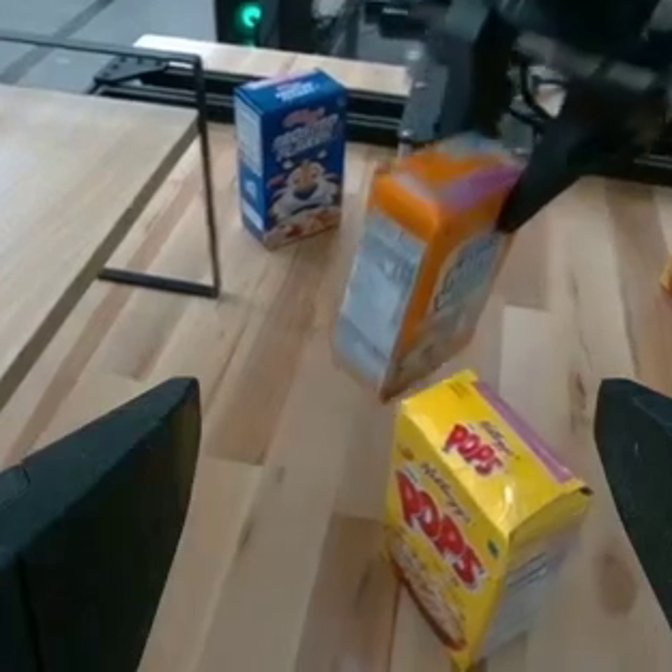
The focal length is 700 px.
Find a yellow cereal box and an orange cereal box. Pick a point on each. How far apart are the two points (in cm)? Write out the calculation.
Yellow cereal box: pixel (484, 497), depth ≈ 25.4 cm
Orange cereal box: pixel (432, 245), depth ≈ 28.5 cm
Offset across the image ≈ 9.5 cm
Depth offset = 28.5 − 25.4 = 3.1 cm
Distance = √(offset across the image² + depth offset²) = √(9.5² + 3.1²) = 10.0 cm
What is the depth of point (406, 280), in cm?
30.4
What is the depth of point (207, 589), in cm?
34.7
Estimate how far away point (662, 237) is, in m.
0.588
